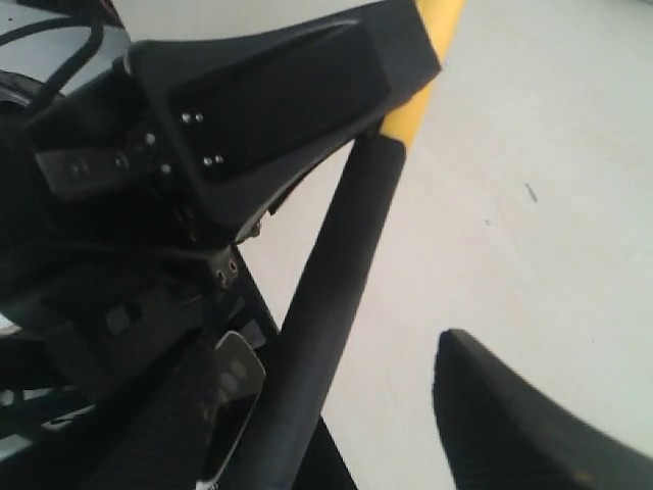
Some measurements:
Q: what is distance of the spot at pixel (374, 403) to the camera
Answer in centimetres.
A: ~35.1 cm
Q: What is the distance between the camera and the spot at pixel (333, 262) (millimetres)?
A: ~148 mm
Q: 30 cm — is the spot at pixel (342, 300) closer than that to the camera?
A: Yes
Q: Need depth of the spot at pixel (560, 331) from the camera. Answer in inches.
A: ~11.5 in
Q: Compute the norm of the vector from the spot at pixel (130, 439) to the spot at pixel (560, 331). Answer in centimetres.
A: ~27.6 cm
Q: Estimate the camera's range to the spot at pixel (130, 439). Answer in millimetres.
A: ~72 mm
